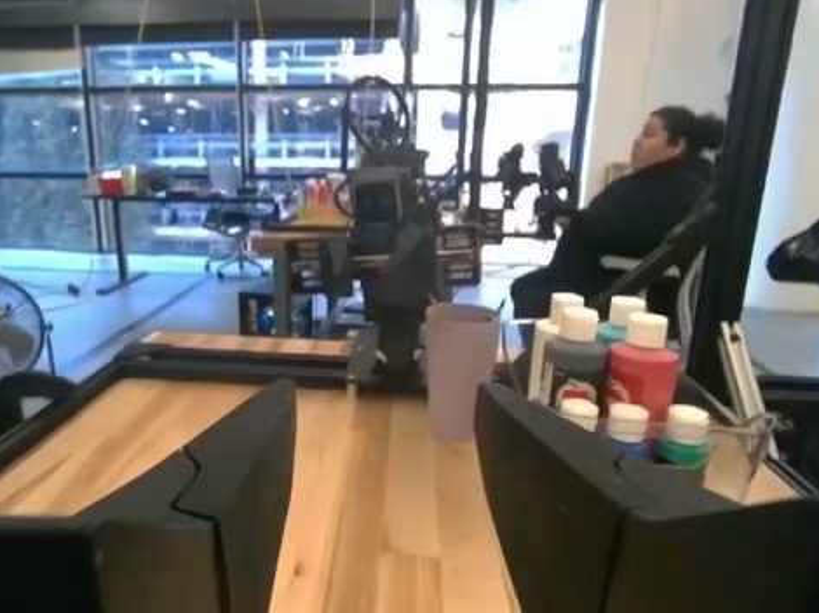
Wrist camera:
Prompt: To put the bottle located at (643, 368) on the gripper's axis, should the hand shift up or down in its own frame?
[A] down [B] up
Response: [A]

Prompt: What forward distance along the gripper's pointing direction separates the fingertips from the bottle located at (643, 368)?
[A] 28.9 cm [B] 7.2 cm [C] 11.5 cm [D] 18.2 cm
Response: [A]

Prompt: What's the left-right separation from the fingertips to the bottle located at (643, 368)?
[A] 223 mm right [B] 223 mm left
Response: [A]

